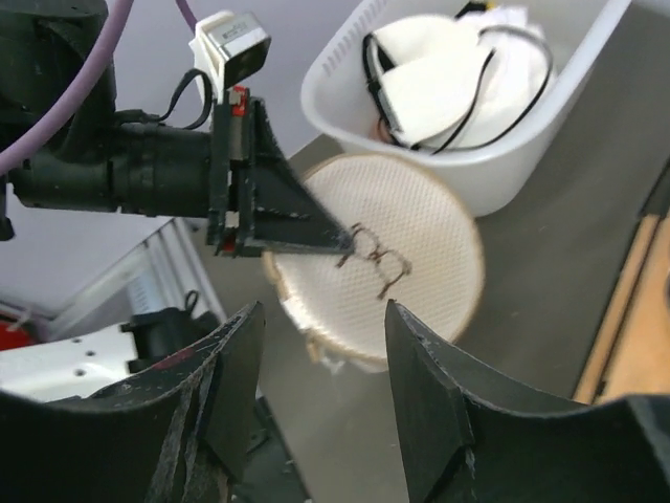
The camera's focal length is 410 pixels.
Q: Which is nearer to us in this shot, the spot at pixel (325, 187) or the spot at pixel (585, 199)? Tell me briefly.
A: The spot at pixel (325, 187), by the look of it.
Q: Estimate the camera's range to the spot at pixel (99, 225). Tell me briefly.
A: Its depth is about 642 millimeters.
Q: How much more remote from the camera is the spot at pixel (188, 93) than the spot at pixel (388, 391)? Tell me briefly.
A: My estimate is 129 millimeters.
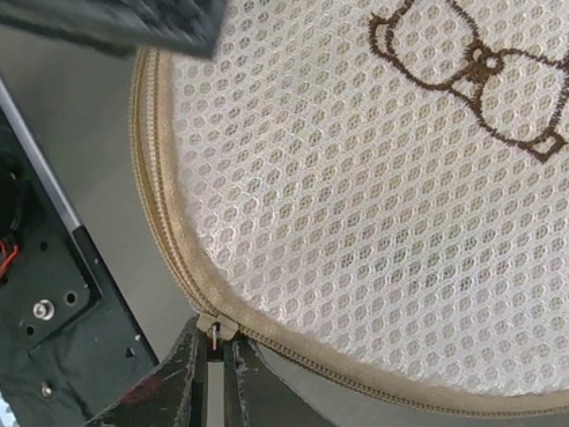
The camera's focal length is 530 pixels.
Q: Which is nearer to us in this shot, the spot at pixel (476, 262) or the spot at pixel (134, 350)? Tell me briefly.
A: The spot at pixel (476, 262), by the look of it.
Q: Estimate the camera's range to the spot at pixel (25, 112). Tell me briefly.
A: Its depth is about 356 millimeters.
